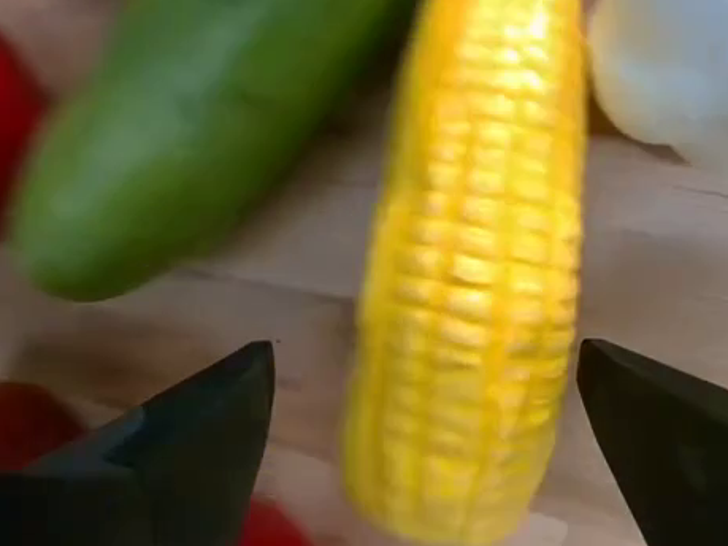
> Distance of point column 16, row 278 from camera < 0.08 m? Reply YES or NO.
NO
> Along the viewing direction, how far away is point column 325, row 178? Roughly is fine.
The depth is 0.13 m.
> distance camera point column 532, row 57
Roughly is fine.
About 0.09 m from the camera.
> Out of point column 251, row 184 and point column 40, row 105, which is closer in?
Pretty sure it's point column 251, row 184.
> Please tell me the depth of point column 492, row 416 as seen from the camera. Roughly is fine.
I'd estimate 0.09 m.
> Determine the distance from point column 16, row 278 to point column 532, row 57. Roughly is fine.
roughly 0.16 m
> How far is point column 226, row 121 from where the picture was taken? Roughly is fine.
The camera is 0.09 m from point column 226, row 121.
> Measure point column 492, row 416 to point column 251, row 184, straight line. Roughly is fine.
It comes to 0.06 m.
